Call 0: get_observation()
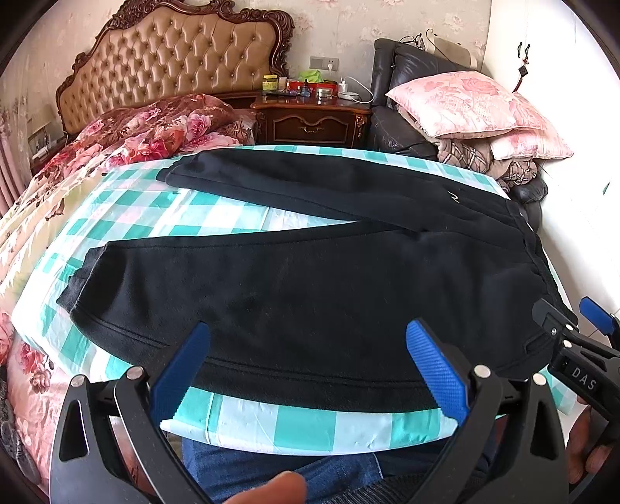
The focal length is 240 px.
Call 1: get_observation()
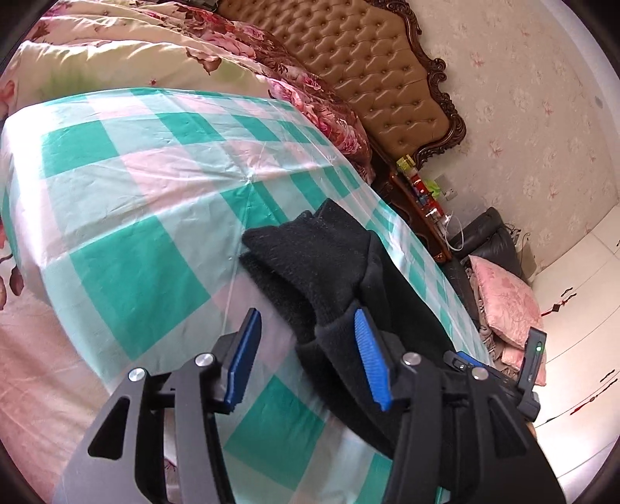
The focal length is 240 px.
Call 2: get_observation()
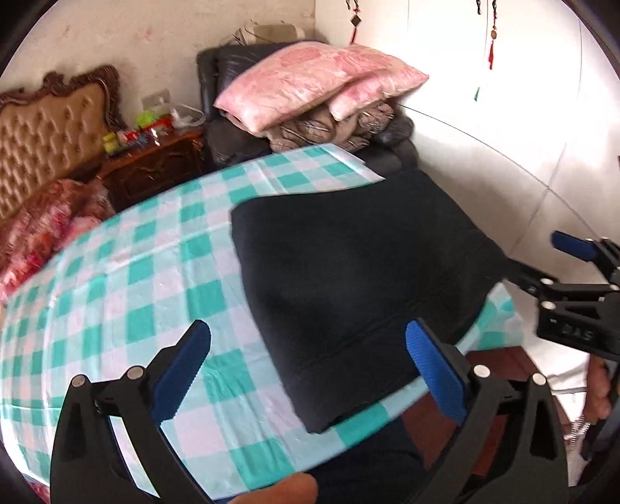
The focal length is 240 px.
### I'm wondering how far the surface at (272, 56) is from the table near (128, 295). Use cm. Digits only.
106.7

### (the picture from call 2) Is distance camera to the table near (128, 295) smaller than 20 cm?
nope

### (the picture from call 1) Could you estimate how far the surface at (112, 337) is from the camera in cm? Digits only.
7.0

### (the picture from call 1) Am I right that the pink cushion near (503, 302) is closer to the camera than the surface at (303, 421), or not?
nope

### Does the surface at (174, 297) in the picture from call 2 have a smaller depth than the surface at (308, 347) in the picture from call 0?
nope

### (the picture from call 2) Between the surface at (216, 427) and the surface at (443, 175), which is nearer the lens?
surface at (216, 427)

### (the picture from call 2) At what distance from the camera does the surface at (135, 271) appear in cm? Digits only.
35.8

